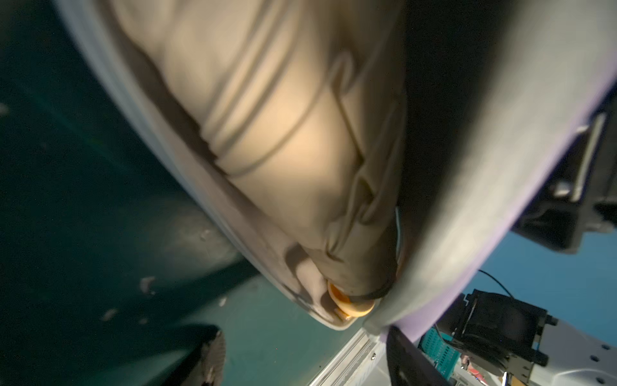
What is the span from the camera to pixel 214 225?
76 millimetres

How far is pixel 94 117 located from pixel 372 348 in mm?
357

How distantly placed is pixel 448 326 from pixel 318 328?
0.863 ft

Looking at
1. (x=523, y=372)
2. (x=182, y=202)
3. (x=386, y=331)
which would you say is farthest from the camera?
(x=523, y=372)

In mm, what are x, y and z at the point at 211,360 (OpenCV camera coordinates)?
(-35, 56, 82)

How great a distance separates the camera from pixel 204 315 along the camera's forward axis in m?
0.085

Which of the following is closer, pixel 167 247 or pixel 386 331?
pixel 167 247

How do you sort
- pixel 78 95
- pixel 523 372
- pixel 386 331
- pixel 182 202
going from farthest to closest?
pixel 523 372 > pixel 386 331 > pixel 182 202 > pixel 78 95

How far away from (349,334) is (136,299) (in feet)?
0.694

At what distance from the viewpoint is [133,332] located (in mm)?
67

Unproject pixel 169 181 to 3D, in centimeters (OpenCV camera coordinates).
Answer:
(-3.8, -0.6, 6.0)

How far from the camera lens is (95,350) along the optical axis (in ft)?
0.201

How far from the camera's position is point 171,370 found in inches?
3.23

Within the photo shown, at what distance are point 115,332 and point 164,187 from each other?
4.4 cm

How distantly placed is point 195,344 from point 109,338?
0.103 feet

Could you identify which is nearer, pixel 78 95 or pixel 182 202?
pixel 78 95

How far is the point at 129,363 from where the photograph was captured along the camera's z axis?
0.070 meters

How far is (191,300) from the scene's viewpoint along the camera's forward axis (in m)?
0.079

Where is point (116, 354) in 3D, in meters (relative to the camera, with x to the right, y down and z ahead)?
(-0.058, 0.043, 0.066)

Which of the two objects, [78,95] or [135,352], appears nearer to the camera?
[78,95]

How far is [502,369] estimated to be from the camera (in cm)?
26.2

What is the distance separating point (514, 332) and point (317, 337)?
0.892ft

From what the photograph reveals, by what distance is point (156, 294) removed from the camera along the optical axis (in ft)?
0.226
